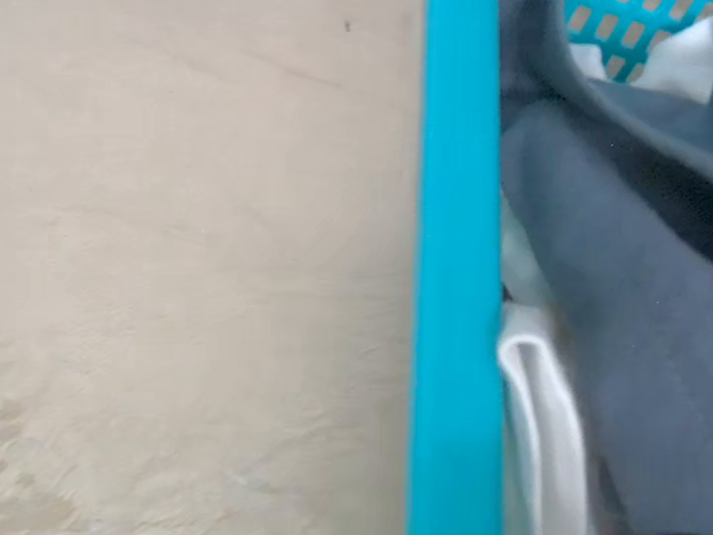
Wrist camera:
1. Estimate the camera's range to the point at (156, 360). In inches, please.
8.4 in
2. What distance is the point at (6, 231) from the camera at? In inches, please.
8.8 in
3. how far between the point at (6, 231) and the point at (156, 360)
In inches, please.
2.4 in
